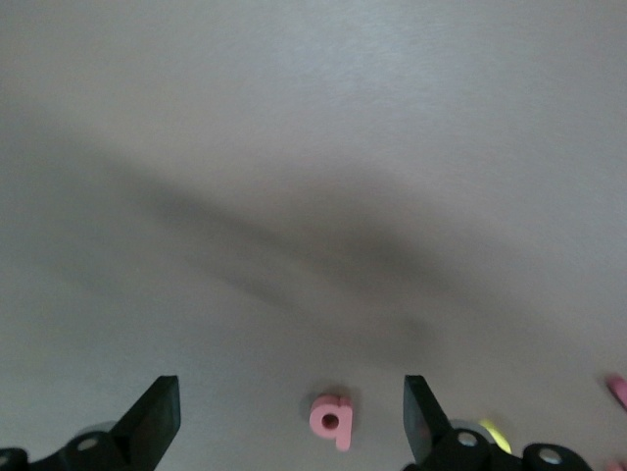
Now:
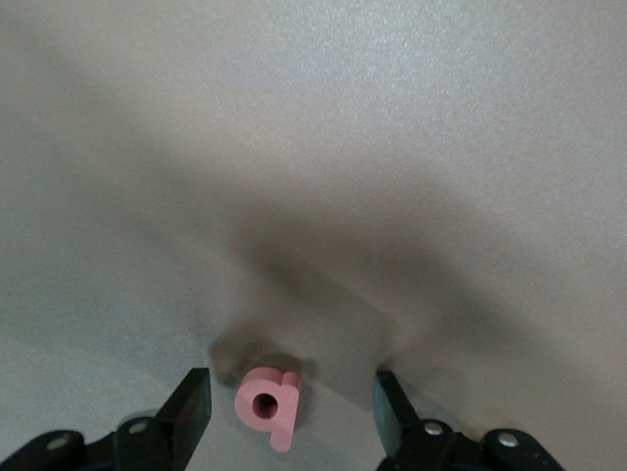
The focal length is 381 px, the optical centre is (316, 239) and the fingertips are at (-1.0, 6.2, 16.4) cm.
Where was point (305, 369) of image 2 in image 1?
[354, 392]
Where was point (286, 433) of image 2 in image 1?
[346, 438]
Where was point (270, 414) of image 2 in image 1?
[334, 427]
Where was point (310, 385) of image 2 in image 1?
[359, 404]
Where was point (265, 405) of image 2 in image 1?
[330, 421]
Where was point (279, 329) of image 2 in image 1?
[330, 366]
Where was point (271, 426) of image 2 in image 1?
[336, 434]
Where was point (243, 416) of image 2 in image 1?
[316, 430]
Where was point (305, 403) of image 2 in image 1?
[356, 416]
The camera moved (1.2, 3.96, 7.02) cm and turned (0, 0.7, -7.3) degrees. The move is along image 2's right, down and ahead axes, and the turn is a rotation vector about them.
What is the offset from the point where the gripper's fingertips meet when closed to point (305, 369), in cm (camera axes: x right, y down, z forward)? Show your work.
In image 1: (354, 392)
Lens distortion: small
With the camera's turn undone = (354, 392) rotated by (0, -0.7, 7.3) degrees = (330, 395)
Disparity in y = 395 - 369 = 26 px
Pixels from centre = 395 - 239 = 156 px
Depth = (focal length * move down - pixels from centre * move ahead) / disparity = (381 * 3.96 - 156 * 7.02) / 26 = (1508.76 - 1095.12) / 26 = 413.64 / 26 = 15.9 cm
Right of the camera = (x - centre x) * depth / focal length = (305 - 316) * 15.9 / 381 = -0.5 cm
Down from the camera = (y - centre y) * depth / focal length = (369 - 239) * 15.9 / 381 = 5.4 cm
From the fingertips = (right, down, depth) - fingertips = (-0.5, 5.4, 15.9) - (-1.0, 6.2, 16.4) = (0.5, -0.8, -0.5) cm
Would closing now pinch that exact spot? yes
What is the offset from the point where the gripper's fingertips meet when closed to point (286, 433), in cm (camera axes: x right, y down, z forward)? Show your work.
In image 1: (346, 438)
Lens distortion: small
With the camera's turn undone = (346, 438) rotated by (0, -0.7, 7.3) degrees = (316, 440)
Disparity in x = 316 - 286 = 30 px
Pixels from centre = 316 - 316 = 0 px
Depth = (focal length * move right - pixels from centre * move ahead) / disparity = (381 * 1.2 - 0 * 7.02) / 30 = (457.2 - 0) / 30 = 457.2 / 30 = 15.2 cm
Right of the camera = (x - centre x) * depth / focal length = (286 - 316) * 15.2 / 381 = -1.2 cm
Down from the camera = (y - centre y) * depth / focal length = (433 - 239) * 15.2 / 381 = 7.7 cm
From the fingertips = (right, down, depth) - fingertips = (-1.2, 7.7, 15.2) - (-1.0, 6.2, 16.4) = (-0.2, 1.5, -1.2) cm
Would closing now pinch that exact spot? maybe
